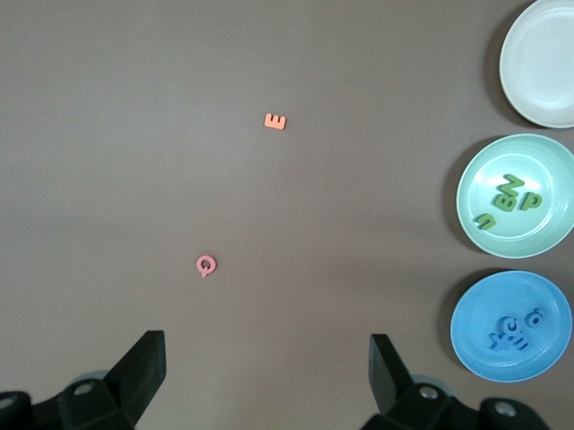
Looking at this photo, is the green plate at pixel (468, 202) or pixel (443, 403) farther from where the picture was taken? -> The green plate at pixel (468, 202).
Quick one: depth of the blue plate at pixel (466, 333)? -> 0.595 m.
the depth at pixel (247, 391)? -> 0.637 m.
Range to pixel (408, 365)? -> 0.618 m.
